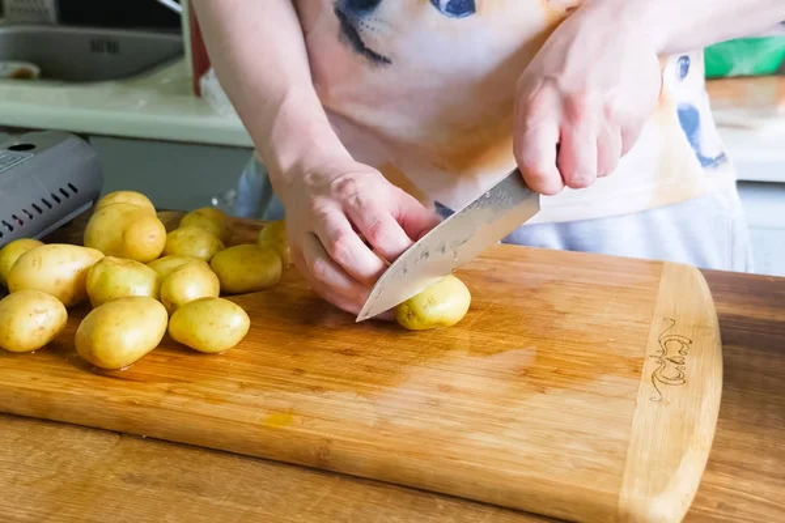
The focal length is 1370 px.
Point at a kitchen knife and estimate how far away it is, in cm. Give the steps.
Location: (454, 243)
Edges: (357, 315), (529, 188)
Size in the image = √((529 − 357)² + (315 − 188)²) = 214 px
Actual size ≈ 15.5 cm
Distance from the camera = focal length × actual size / size in the image = 1370 × 15.5 / 214 = 99.2 cm
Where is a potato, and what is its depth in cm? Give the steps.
Location: (55, 271)
Edges: (8, 275), (102, 256)
Size in the image = √((102 − 8)² + (275 − 256)²) = 96 px
Actual size ≈ 7.4 cm
Distance from the camera = focal length × actual size / size in the image = 1370 × 7.4 / 96 = 105.6 cm
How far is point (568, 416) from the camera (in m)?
0.930
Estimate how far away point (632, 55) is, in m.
0.996
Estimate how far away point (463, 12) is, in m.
1.064
